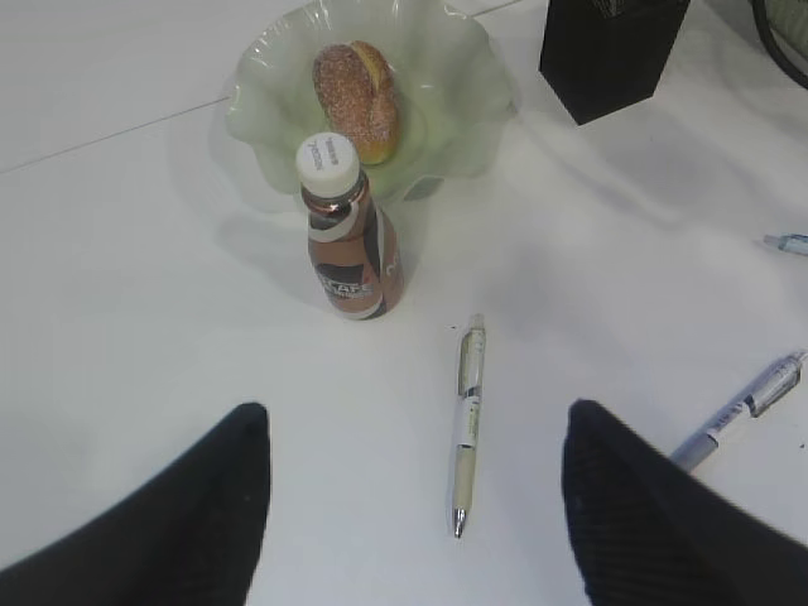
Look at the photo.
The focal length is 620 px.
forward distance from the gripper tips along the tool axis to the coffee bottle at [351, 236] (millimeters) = 244
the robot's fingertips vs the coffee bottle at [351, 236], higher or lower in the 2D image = lower
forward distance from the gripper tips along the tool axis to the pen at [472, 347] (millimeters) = 285
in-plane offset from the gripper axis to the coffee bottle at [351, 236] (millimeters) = left: 35, down: 31
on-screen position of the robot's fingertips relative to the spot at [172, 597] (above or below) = above
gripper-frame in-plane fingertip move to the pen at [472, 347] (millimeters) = right: 43, down: 124
